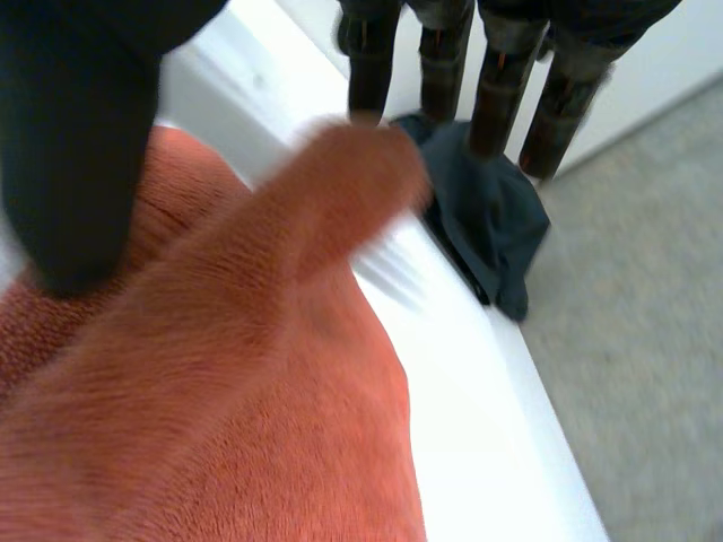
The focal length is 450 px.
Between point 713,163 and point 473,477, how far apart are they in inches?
25.83

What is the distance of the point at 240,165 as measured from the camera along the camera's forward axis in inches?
11.80

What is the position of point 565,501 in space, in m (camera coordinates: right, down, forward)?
(0.221, 0.250, 0.469)

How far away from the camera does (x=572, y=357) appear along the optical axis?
0.671 m

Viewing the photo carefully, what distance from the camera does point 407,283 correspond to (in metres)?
0.414

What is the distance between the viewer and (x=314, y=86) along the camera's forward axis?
1.656ft

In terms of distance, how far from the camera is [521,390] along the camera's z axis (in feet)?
1.806

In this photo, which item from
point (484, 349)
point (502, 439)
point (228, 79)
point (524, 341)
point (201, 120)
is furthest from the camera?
point (524, 341)

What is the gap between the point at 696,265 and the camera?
0.619 m

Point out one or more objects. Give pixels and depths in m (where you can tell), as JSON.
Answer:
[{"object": "dark garment", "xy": [486, 216], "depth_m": 0.587}, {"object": "towel", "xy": [227, 374]}]

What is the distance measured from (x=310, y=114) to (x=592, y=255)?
1.752 ft

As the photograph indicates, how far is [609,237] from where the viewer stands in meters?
0.723

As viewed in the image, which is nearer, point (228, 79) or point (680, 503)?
point (228, 79)

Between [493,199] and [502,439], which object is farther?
[493,199]

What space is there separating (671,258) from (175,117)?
0.688 m

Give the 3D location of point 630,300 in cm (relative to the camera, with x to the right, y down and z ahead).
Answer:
(40.5, 5.0, 65.4)

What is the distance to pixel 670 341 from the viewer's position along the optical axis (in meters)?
0.596

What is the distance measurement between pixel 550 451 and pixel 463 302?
20.2 cm
